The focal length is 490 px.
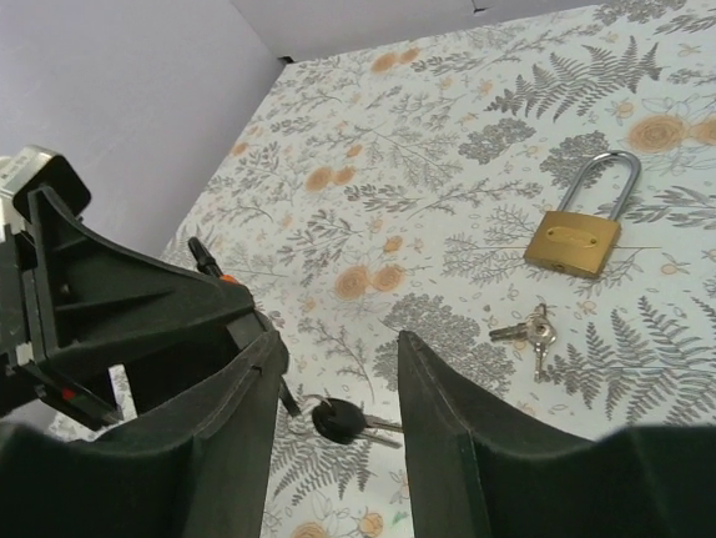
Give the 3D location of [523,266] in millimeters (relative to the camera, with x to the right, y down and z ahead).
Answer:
(133, -2, 398)

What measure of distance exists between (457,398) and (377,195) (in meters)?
0.457

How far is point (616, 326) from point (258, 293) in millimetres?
363

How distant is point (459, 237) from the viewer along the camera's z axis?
1.467 ft

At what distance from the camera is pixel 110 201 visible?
0.709 meters

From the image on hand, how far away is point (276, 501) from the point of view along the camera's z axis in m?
0.399

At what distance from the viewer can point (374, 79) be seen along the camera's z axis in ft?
2.196

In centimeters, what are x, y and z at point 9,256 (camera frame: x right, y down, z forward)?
(-16.0, -0.6, 21.8)

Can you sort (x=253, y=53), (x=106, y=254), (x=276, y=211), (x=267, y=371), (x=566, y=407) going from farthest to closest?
(x=253, y=53) > (x=276, y=211) > (x=566, y=407) > (x=106, y=254) > (x=267, y=371)

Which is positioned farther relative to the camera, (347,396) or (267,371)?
(347,396)

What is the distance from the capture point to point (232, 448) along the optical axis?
3.30 inches

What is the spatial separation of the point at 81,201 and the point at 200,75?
568 mm

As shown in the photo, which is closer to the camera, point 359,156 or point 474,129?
point 474,129

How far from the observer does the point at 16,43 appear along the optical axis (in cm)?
60.1

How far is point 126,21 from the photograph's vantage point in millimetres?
692

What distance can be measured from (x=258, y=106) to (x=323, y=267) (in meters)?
0.424

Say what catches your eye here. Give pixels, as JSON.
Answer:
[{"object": "black-headed key", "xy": [338, 418]}]

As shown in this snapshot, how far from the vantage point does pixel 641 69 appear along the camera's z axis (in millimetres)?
441
